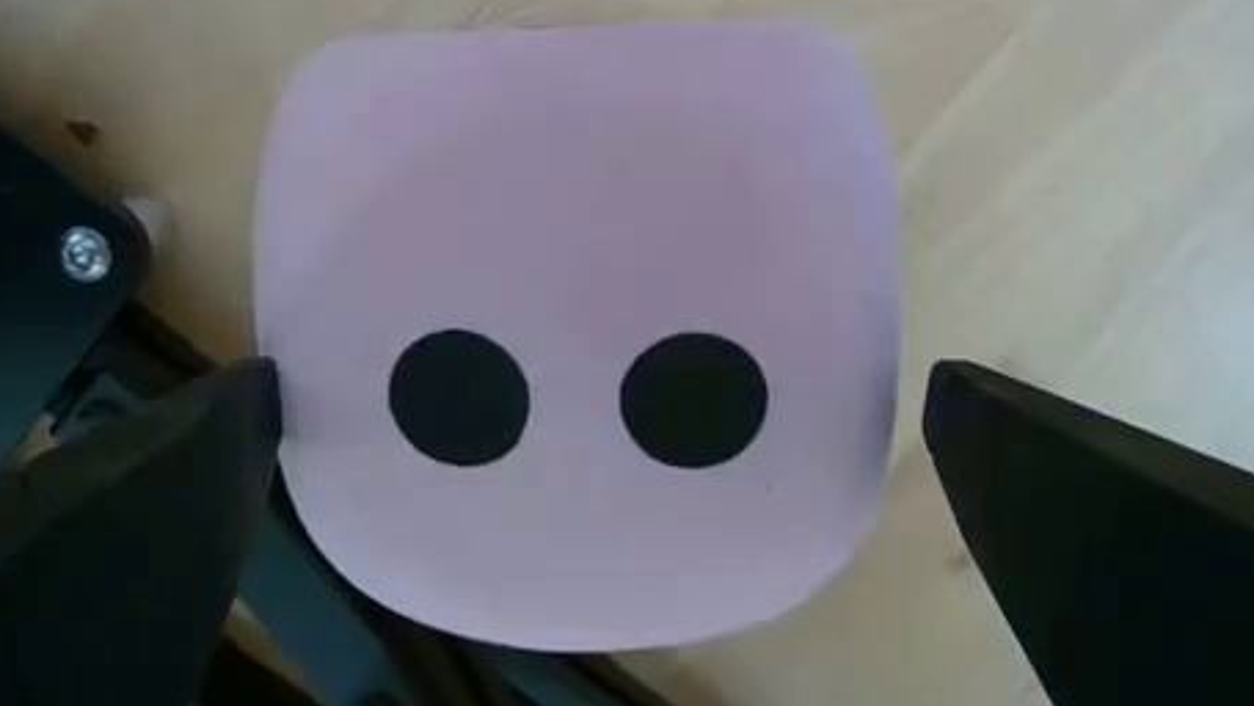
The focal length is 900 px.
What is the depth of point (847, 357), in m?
0.111
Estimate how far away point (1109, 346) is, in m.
0.207
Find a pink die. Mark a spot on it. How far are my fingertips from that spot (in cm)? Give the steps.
Where the fingertips would meet: pixel (592, 398), depth ≈ 11.0 cm
Pink die: pixel (580, 324), depth ≈ 10.9 cm
Forward = object depth - fingertip depth = 10.9 - 11.0 = -0.1 cm
Right of the fingertips ≈ -0.1 cm
Down from the fingertips ≈ -0.9 cm
Total distance = √(forward² + right² + down²) = √((-0.1)² + (-0.1)² + (-0.9)²) = 0.9 cm
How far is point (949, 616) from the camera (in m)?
0.228
